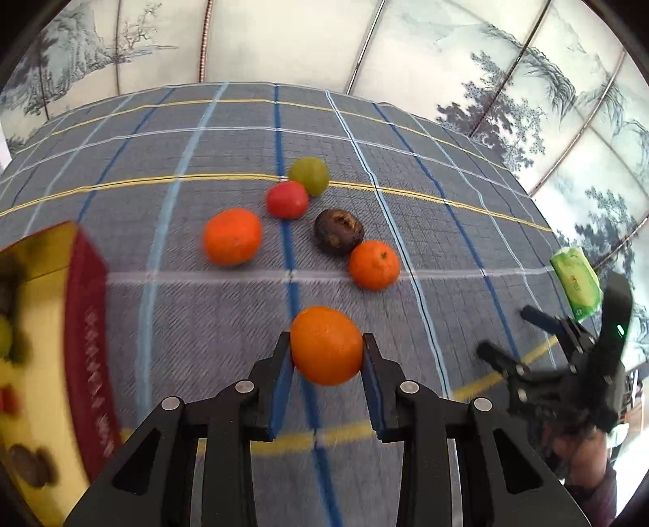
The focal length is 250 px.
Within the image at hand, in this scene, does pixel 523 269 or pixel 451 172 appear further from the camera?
pixel 451 172

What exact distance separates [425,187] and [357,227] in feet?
0.56

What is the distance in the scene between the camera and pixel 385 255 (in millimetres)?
172

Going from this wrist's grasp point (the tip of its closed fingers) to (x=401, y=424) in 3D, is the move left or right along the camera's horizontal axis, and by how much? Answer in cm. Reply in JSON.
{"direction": "right", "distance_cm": 2.3}

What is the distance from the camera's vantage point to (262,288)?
166mm

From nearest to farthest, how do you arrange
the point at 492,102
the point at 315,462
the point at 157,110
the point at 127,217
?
1. the point at 315,462
2. the point at 127,217
3. the point at 157,110
4. the point at 492,102

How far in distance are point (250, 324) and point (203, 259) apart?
2.37 inches

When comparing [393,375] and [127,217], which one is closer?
[393,375]

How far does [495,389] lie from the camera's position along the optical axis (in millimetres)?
169

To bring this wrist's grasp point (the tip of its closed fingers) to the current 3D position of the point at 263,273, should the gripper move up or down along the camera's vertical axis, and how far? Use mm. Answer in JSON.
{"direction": "up", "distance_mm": 35}

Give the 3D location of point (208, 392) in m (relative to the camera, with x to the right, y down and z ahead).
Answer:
(-0.068, 0.069, 0.122)

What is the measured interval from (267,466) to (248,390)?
0.08 meters

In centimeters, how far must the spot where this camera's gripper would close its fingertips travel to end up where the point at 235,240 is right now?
8.0

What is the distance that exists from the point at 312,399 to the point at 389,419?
83 mm

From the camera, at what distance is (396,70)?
0.59 m

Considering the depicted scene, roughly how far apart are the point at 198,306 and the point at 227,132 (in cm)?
22.8

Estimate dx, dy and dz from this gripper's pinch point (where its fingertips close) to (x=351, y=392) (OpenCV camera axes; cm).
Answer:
(1.7, 4.0, 1.4)

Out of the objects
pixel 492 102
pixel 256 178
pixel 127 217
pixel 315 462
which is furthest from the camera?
pixel 492 102

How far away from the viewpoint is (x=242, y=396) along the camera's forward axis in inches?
2.70

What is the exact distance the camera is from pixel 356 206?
235 mm

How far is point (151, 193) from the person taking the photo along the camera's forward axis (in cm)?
18.2

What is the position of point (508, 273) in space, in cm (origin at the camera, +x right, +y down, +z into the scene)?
(23.4, -0.1, 25.7)

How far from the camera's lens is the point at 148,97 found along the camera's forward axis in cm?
28.7

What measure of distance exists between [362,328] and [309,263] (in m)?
0.06

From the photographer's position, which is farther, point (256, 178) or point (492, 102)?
point (492, 102)

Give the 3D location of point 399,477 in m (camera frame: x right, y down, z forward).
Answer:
(0.049, 0.134, 0.118)

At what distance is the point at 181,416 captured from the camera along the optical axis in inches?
2.27
